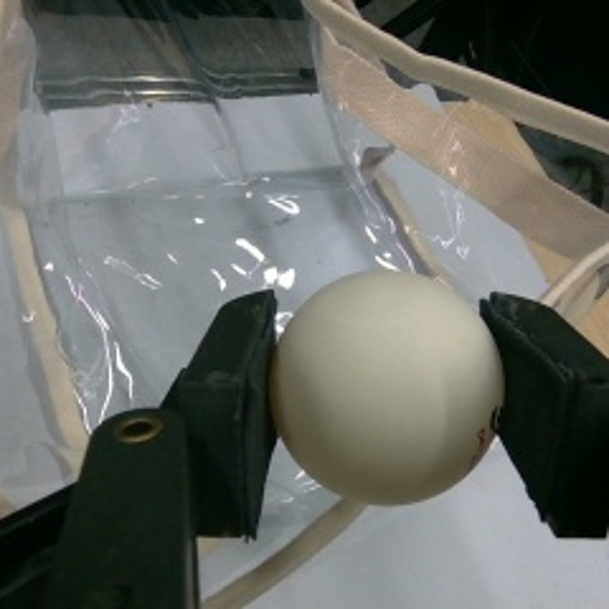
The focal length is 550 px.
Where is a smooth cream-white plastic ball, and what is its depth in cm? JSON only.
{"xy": [386, 364], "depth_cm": 8.3}
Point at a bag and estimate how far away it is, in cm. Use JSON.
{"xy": [186, 158], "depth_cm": 35.9}
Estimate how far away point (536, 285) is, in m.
0.418
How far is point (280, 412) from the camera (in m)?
0.089
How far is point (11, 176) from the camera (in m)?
0.295
